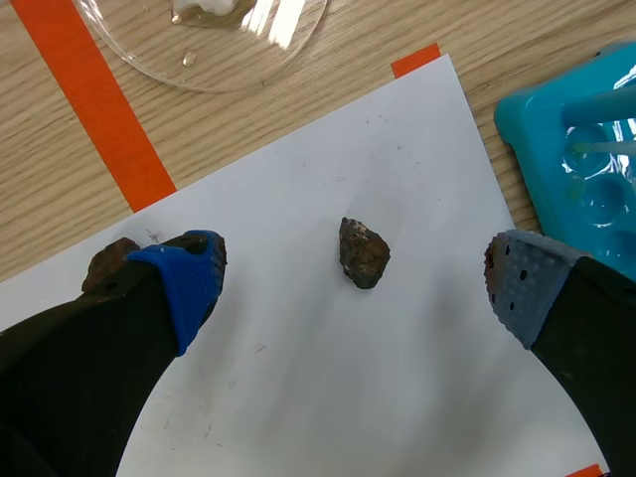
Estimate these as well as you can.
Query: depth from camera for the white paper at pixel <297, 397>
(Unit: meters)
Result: About 0.174 m.
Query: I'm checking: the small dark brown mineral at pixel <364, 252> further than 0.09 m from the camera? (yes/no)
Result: Yes.
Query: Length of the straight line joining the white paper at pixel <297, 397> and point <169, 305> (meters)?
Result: About 0.100 m.
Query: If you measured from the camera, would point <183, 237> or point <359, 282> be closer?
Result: Point <183, 237>.
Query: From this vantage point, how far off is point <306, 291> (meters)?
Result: About 0.165 m.
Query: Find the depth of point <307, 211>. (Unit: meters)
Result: About 0.158 m.
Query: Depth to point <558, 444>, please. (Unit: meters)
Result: About 0.183 m.
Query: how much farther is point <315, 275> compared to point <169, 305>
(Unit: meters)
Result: About 0.069 m.
